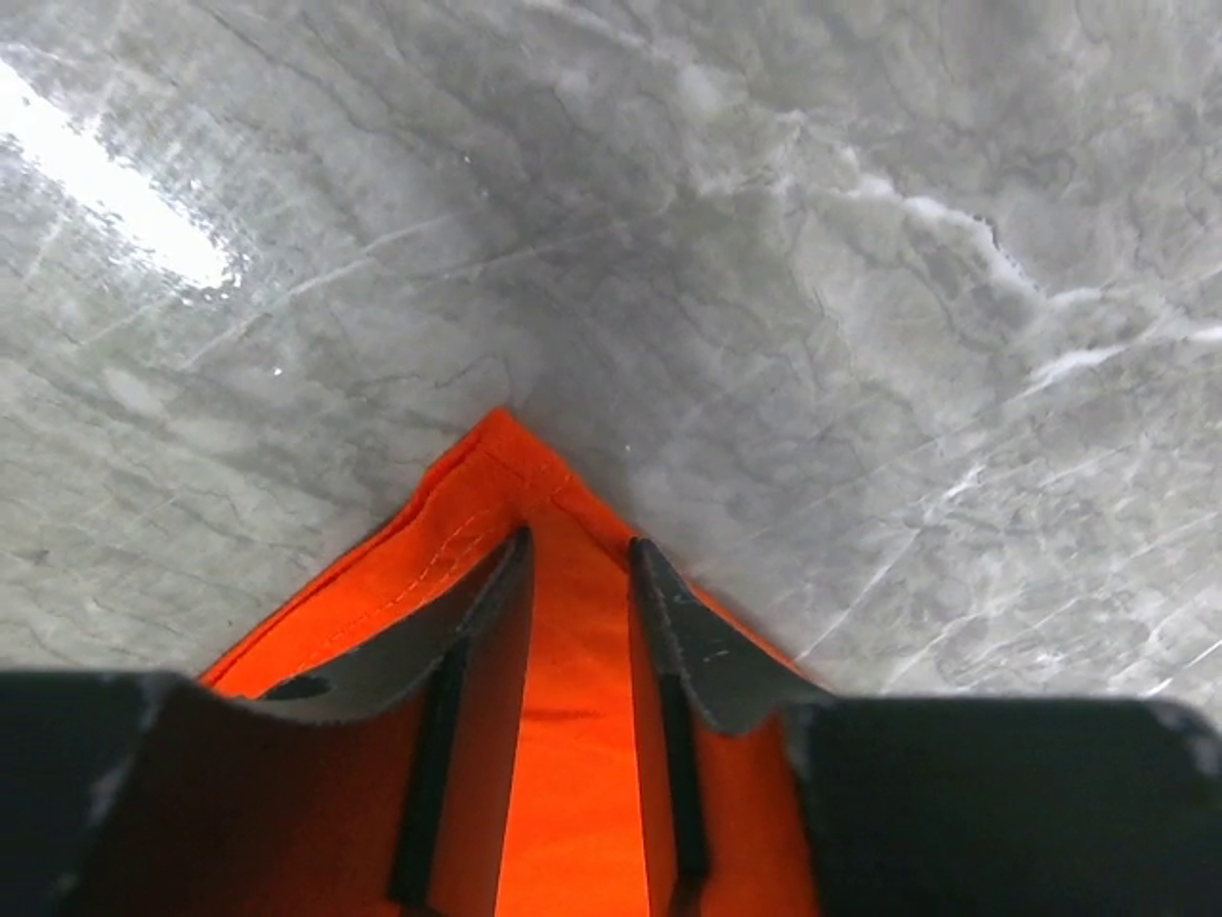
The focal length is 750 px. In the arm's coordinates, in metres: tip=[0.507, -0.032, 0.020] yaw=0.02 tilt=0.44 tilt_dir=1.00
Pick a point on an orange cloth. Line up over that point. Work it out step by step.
Orange cloth: pixel (575, 858)
Going straight down, the gripper lands at: (573, 538)
Gap right in the image ≈ 0.000 m
Gap up in the image ≈ -0.117 m
Image right, in the arm's axes = (cos(yaw), sin(yaw)) = (cos(0.02), sin(0.02)) = (1.000, 0.020)
Image up, in the arm's axes = (-sin(yaw), cos(yaw)) = (-0.020, 1.000)
Move = gap right · image right + gap up · image up = 0.000 · (1.000, 0.020) + (-0.117) · (-0.020, 1.000) = (0.002, -0.117) m
New position = tip + move = (0.507, -0.032) + (0.002, -0.117) = (0.509, -0.149) m
Length of the move = √(0.002² + (-0.117)²) = 0.117 m
Lined up before the move (within 0.02 m)? 0.117 ≥ 0.02, so no
